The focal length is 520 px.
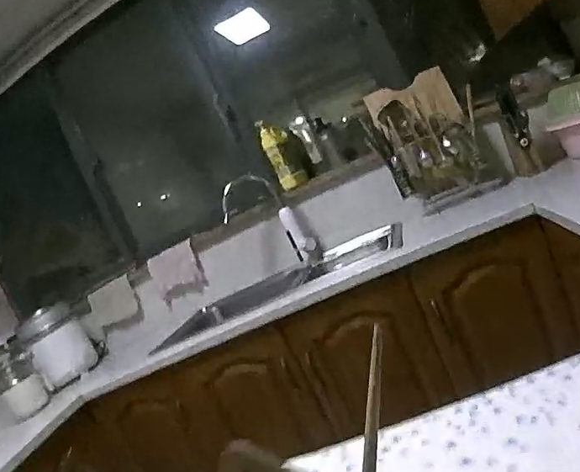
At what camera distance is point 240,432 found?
1.385 m

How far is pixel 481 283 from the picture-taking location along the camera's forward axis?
1.194 m

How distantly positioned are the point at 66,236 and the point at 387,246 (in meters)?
1.527

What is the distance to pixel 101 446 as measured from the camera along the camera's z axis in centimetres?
145.2

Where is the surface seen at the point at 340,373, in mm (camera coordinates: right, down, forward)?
(131, 352, 1300)

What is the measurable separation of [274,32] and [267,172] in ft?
1.849

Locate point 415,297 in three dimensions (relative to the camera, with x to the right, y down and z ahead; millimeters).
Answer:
(306, 145, 1232)

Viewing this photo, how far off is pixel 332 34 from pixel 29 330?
61.73 inches

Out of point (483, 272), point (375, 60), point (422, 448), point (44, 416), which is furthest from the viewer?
point (375, 60)

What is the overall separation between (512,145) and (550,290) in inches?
21.04

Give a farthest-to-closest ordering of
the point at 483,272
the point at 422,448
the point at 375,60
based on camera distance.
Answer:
1. the point at 375,60
2. the point at 483,272
3. the point at 422,448

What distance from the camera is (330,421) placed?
1326 mm

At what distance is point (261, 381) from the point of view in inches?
53.08

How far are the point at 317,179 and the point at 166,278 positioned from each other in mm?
677

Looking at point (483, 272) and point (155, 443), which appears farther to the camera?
point (155, 443)

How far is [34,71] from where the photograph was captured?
7.003ft

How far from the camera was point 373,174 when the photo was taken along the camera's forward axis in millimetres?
1729

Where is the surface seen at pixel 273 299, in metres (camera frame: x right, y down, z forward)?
(-0.044, 0.170, 1.382)

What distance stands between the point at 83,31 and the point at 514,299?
2028 millimetres

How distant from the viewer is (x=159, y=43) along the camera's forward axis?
202.2 cm

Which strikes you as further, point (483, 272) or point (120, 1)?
point (120, 1)

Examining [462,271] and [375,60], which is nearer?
[462,271]

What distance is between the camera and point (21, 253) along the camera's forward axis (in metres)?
2.264
